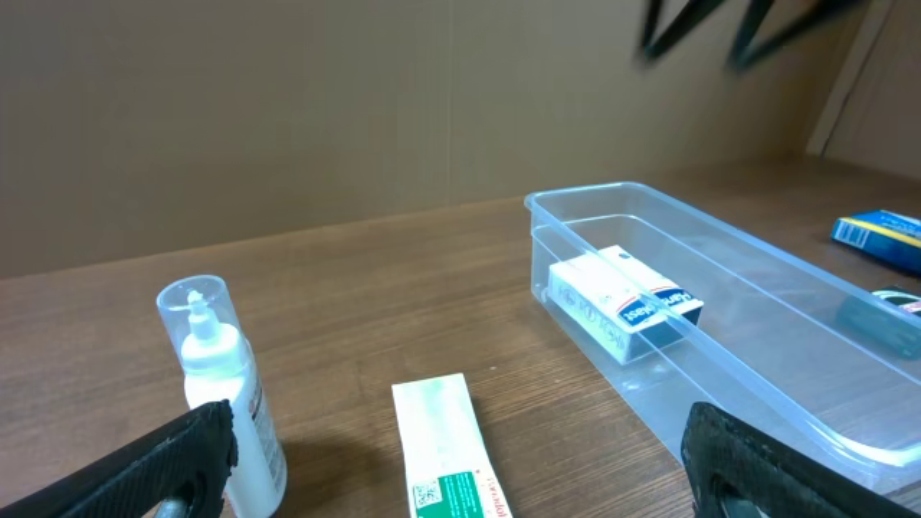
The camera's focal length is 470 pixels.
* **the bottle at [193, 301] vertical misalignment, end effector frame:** Down: 3.6 centimeters.
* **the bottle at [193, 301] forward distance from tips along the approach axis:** 10.8 centimeters.
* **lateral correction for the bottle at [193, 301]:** Left.
